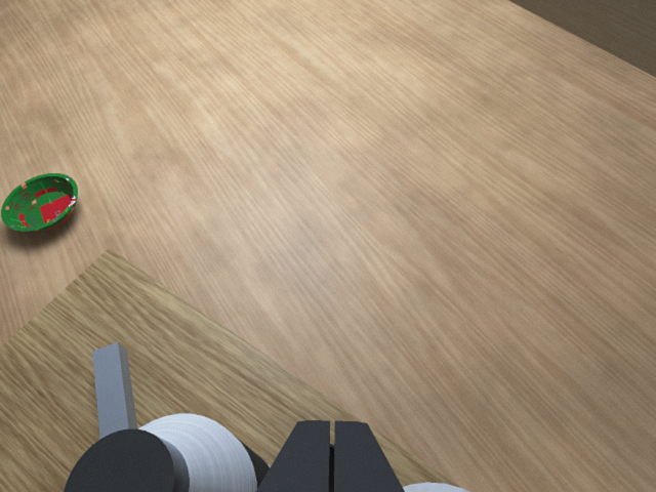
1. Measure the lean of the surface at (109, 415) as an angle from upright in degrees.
90°
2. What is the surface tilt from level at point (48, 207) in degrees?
0°
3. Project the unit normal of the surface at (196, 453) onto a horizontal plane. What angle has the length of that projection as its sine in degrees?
59°
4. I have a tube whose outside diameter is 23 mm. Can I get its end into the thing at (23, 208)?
yes
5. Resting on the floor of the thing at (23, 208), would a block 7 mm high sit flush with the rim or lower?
yes
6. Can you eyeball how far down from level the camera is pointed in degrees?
57°
